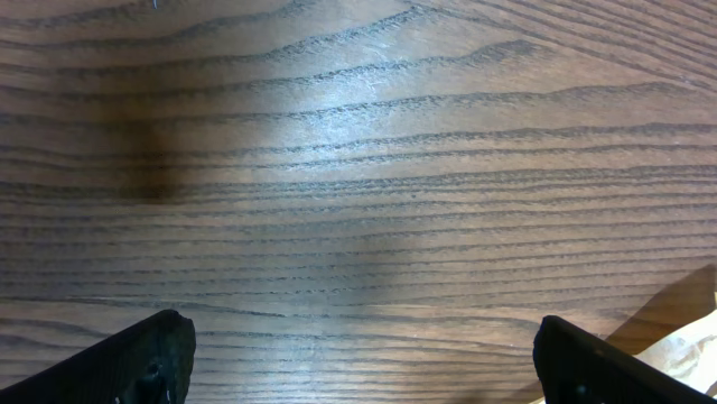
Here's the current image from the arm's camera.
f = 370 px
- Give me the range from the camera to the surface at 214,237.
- 13.3 centimetres
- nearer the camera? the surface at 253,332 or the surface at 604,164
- The surface at 253,332
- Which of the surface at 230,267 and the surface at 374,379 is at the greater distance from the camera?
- The surface at 374,379
